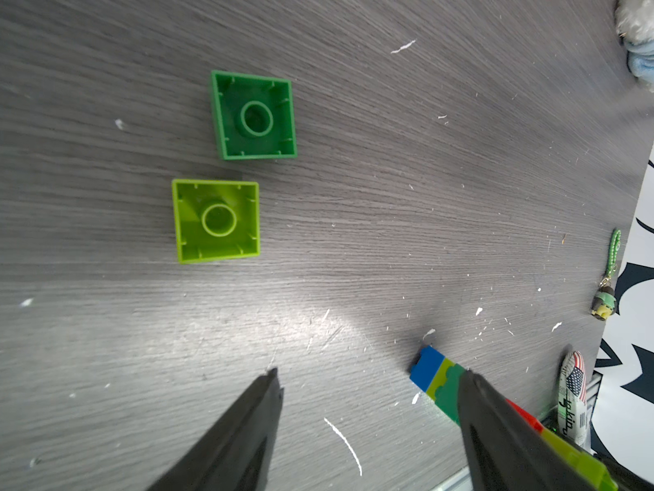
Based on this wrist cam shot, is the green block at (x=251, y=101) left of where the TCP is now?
Yes.
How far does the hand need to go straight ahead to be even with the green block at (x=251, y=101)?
About 6.6 cm.
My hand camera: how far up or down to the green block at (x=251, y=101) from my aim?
8.3 cm up.
